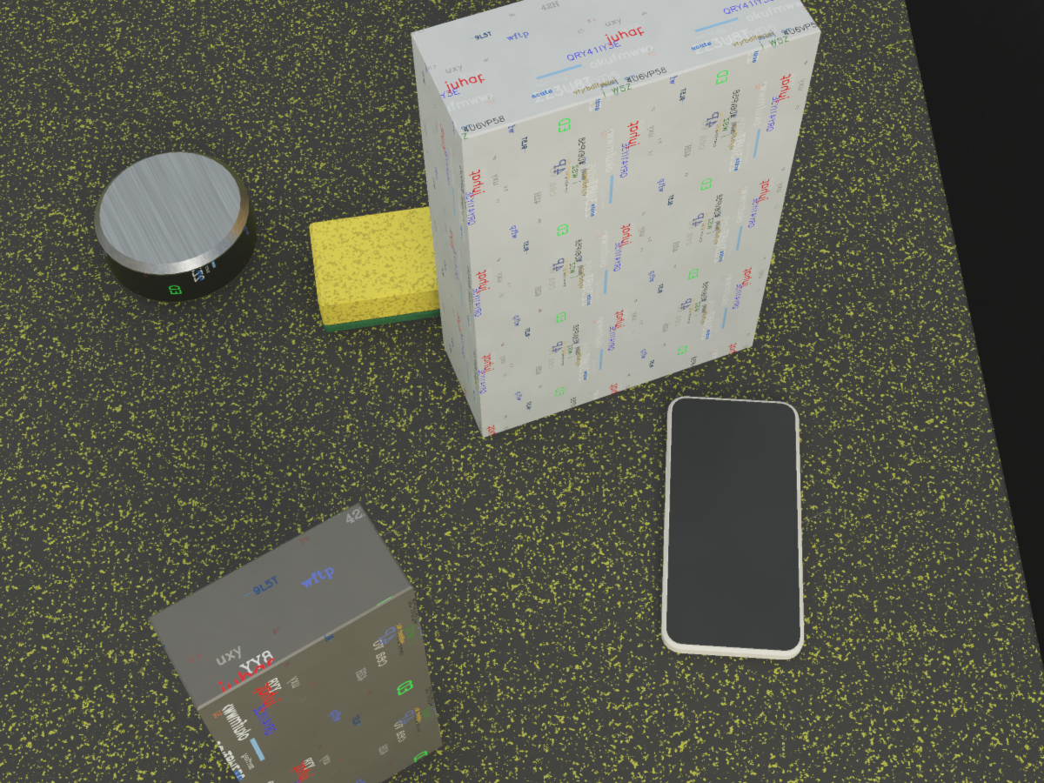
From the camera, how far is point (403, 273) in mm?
814

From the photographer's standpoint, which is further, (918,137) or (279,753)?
(918,137)

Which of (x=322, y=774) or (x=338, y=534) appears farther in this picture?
(x=322, y=774)

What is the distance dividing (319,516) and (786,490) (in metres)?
0.238

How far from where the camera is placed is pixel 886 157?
88.7cm

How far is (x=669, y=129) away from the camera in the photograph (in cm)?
63.2

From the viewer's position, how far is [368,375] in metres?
0.814

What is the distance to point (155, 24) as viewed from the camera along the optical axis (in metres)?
0.949

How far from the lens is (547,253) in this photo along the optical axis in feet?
2.214

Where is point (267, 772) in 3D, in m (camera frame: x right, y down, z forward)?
(-0.103, 0.154, 0.610)

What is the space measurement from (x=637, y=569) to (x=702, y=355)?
12.6 cm

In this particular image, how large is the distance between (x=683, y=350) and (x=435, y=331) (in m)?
0.137

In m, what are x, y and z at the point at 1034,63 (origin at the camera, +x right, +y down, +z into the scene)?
(0.422, -0.269, 1.245)

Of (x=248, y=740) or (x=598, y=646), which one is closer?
(x=248, y=740)

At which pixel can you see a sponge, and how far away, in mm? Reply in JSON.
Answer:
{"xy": [375, 269], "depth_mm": 815}

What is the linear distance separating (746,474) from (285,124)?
35.2 centimetres

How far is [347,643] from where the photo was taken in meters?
0.556

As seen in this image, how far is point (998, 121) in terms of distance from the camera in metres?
1.343
